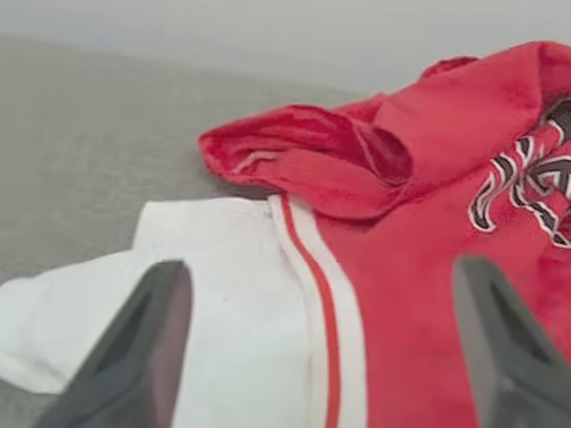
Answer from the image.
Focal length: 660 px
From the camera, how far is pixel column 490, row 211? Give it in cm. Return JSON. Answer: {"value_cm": 27.8}
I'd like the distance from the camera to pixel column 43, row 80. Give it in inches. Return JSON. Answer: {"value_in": 14.6}
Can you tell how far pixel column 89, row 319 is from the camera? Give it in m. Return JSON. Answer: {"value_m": 0.214}
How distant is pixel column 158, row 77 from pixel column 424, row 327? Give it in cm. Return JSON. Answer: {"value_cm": 24.1}
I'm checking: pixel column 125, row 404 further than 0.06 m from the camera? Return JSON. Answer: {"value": true}
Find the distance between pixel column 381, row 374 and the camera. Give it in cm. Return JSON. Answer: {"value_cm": 19.7}
